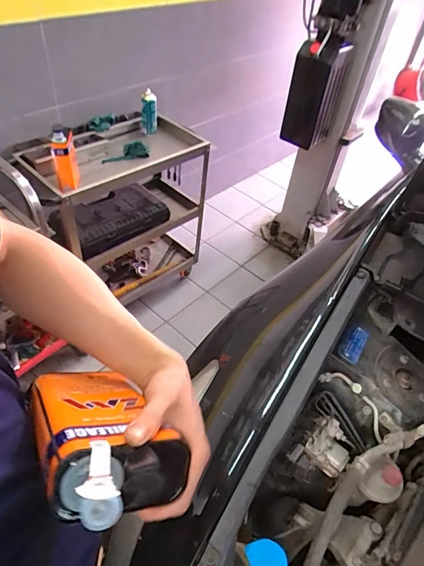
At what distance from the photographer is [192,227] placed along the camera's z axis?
2434 millimetres

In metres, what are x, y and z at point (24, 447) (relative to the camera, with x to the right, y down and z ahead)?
(-0.170, 0.149, 0.350)

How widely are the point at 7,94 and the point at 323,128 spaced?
1371 mm

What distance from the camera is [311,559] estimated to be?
622 mm

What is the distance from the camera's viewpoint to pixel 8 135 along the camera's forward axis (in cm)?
149.0

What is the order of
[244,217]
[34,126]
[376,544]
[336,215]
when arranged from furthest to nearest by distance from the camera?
[244,217]
[336,215]
[34,126]
[376,544]

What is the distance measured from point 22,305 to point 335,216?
7.103 feet

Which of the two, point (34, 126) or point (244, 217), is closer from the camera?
point (34, 126)

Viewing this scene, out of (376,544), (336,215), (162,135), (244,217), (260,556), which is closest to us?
(260,556)

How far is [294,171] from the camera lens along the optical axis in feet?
7.596

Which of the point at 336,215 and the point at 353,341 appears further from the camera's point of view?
the point at 336,215

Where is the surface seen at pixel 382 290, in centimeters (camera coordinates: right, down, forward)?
(40.4, 1.9, 91.5)

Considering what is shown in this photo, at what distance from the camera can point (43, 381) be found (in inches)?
17.83

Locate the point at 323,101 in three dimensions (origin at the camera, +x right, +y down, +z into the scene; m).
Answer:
(0.484, -0.789, 1.680)

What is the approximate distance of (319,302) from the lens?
0.875 metres

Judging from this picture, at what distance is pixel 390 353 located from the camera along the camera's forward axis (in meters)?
0.877

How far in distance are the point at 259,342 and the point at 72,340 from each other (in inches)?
17.50

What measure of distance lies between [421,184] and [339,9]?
1.221 metres

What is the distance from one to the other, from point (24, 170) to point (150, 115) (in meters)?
0.623

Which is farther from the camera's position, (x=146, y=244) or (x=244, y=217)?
(x=244, y=217)

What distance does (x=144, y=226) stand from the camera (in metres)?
1.687

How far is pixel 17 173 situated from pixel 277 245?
5.382 feet

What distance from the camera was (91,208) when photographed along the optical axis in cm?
167.5
